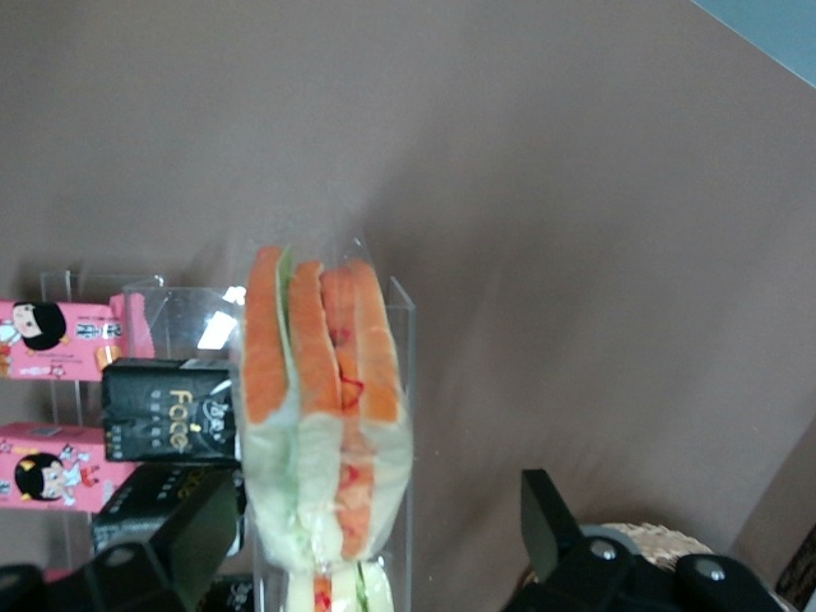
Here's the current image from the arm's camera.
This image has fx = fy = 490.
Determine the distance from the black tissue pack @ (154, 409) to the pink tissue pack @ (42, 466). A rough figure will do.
approx. 12 cm
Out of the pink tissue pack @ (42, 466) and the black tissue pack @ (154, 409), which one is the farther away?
the pink tissue pack
